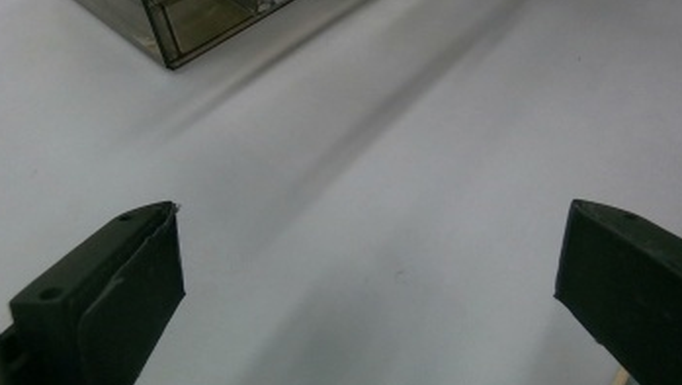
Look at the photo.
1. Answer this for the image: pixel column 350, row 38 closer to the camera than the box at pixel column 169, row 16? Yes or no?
no
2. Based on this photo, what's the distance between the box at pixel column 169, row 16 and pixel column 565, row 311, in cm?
Around 20.8 centimetres, point to point.
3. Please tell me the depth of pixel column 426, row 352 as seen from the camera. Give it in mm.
145 millimetres, roughly.
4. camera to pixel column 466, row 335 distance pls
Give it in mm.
It's about 149 millimetres away.
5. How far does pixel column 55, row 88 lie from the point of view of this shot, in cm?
That's 20.6 centimetres.
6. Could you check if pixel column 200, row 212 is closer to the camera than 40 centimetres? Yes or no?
yes
